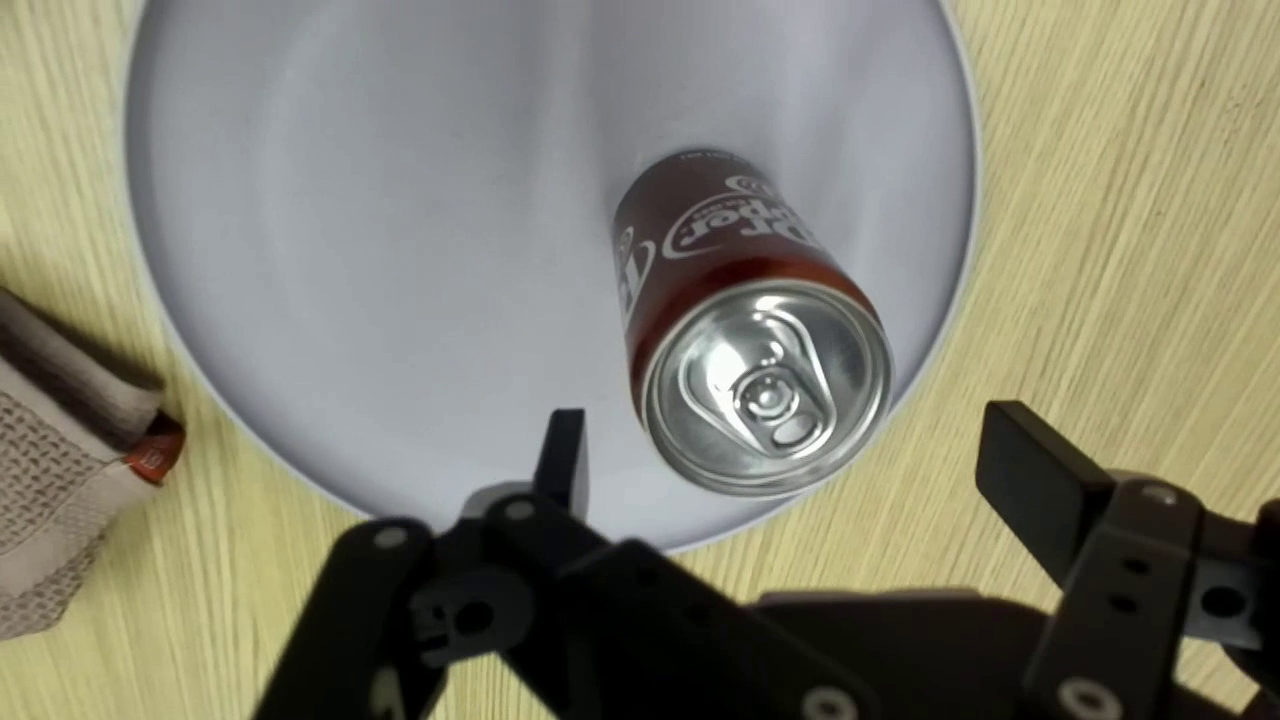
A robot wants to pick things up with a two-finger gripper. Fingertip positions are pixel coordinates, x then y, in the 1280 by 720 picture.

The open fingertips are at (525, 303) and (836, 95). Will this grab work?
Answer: No

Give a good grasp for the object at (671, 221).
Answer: [[593, 373], [904, 282]]

